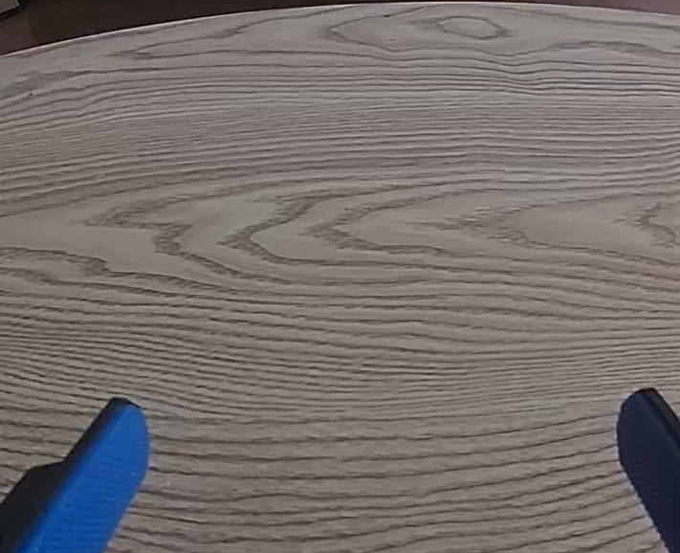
<question>Compute the depth of the spot at (36,165) in camera coordinates. Reply in plain English.</question>
<answer>The spot at (36,165) lies at roughly 0.310 m from the camera.</answer>
<question>distance camera the spot at (89,311)
Reply in plain English.</question>
<answer>From the lens, the spot at (89,311) is about 0.242 m away.</answer>
<question>Compared to the spot at (543,500), how much farther from the lens is the spot at (363,214)? Reply in plain English.</question>
<answer>Compared with the spot at (543,500), the spot at (363,214) is farther from the lens by 0.083 m.</answer>
<question>what depth is the spot at (74,269) at
Reply in plain English.</question>
<answer>In this image, the depth of the spot at (74,269) is roughly 0.258 m.</answer>
<question>how far away is the spot at (208,466) from the camera in this shot
Reply in plain English.</question>
<answer>By my estimate, the spot at (208,466) is 0.197 m from the camera.</answer>
<question>Tell me the distance between the camera and the spot at (234,382). Reply in plain English.</question>
<answer>The scene depth at the spot at (234,382) is 0.216 m.</answer>
